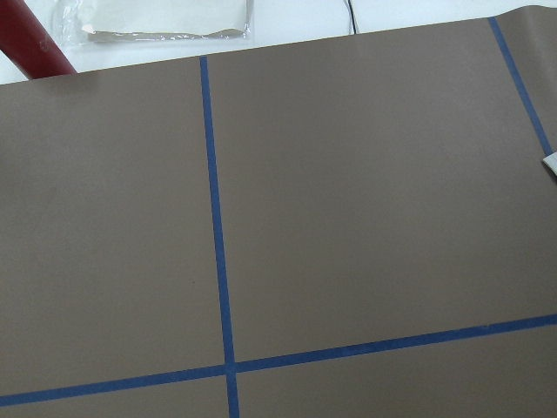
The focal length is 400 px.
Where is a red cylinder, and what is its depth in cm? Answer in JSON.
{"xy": [26, 41], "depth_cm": 53.2}
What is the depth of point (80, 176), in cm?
49.6
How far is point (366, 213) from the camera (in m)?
0.467
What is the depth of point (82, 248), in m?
0.464
